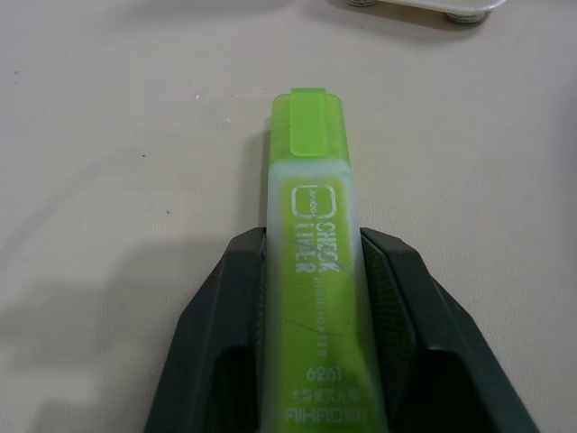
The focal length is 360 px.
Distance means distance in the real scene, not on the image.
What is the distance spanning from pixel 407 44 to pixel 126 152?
13.3 centimetres

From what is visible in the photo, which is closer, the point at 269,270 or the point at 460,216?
the point at 269,270

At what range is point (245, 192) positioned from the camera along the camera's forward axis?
11.8cm

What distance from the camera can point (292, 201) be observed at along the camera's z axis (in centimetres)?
9.6

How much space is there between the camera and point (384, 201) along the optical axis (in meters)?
0.113

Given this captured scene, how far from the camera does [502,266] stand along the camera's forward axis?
0.335 ft

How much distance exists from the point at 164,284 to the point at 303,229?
0.044 meters

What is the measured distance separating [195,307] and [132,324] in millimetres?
40

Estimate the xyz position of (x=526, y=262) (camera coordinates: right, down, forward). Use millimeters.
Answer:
(70, 13, 103)

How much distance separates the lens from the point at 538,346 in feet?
0.295

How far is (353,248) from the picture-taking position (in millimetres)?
87

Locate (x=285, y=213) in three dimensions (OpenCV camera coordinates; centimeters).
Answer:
(0.0, -0.1, 9.4)

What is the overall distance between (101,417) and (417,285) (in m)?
0.080

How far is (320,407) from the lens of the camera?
6.9cm

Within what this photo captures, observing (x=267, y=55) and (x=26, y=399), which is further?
(x=267, y=55)

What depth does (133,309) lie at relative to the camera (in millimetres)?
99

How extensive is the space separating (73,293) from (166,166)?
0.051 metres

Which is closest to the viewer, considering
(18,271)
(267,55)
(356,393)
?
(356,393)

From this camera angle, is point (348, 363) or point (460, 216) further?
point (460, 216)

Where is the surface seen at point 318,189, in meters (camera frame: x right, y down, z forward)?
(0.009, -0.008, 0.098)

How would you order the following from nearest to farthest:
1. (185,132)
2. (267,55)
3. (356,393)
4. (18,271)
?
(356,393), (18,271), (185,132), (267,55)

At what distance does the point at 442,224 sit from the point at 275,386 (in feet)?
0.230

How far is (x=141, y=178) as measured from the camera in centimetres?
12.4
